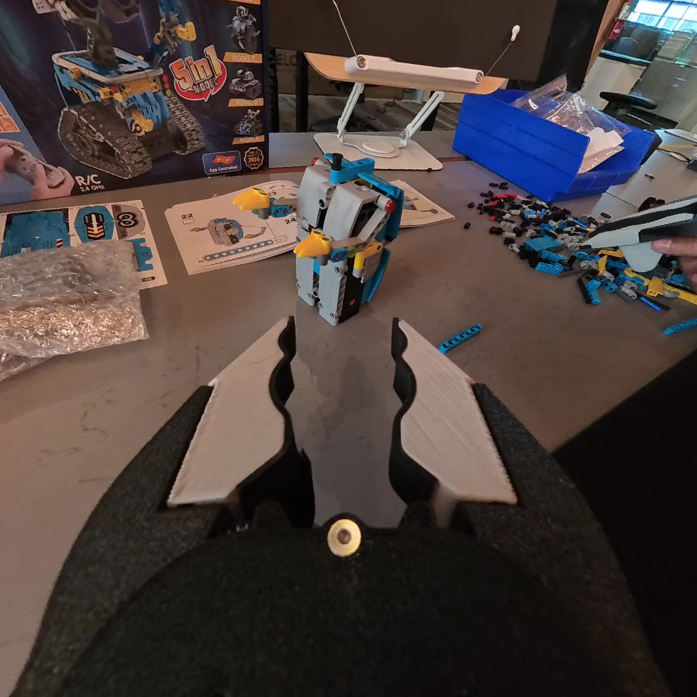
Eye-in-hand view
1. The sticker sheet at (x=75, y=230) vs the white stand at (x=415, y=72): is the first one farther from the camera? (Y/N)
N
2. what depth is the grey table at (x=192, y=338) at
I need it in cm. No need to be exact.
Approximately 24 centimetres.
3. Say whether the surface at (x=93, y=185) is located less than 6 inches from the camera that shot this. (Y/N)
N
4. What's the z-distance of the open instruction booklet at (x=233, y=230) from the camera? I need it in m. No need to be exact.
Approximately 0.33 metres.
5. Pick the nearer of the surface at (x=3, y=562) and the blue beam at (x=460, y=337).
Closer: the surface at (x=3, y=562)
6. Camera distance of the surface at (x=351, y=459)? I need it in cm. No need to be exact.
19 centimetres from the camera.
